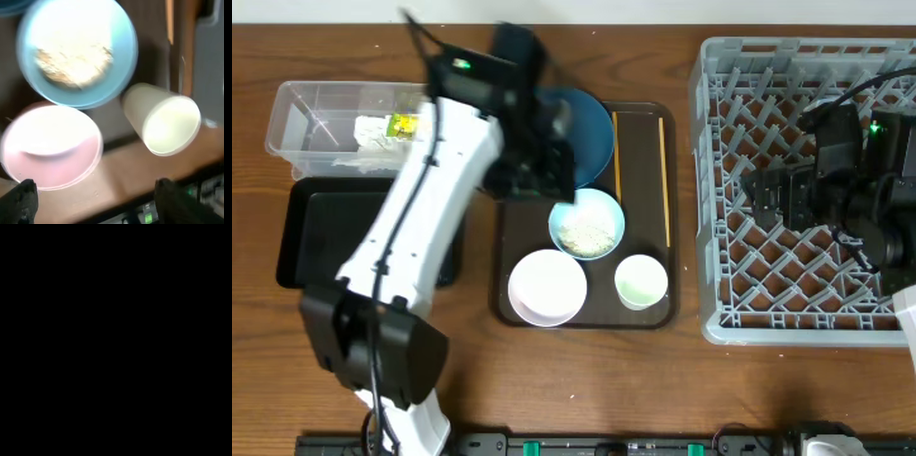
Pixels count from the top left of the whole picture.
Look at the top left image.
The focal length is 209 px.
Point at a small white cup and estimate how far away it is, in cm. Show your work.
Location: (163, 118)
Opposite edges: (142, 83), (186, 146)
Apparent size = sqrt((186 - 142)^2 + (146 - 83)^2) = 77 px
Actual size: about 10.3 cm
Depth = focal length * actual size / apparent size = 209 * 10.3 / 77 = 28.0 cm
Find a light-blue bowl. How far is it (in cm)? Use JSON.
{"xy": [77, 51], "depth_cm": 24.1}
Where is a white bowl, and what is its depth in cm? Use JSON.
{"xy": [51, 147], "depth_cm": 29.8}
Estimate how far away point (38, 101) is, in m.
0.27
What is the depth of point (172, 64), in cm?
30.3
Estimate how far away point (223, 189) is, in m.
0.45
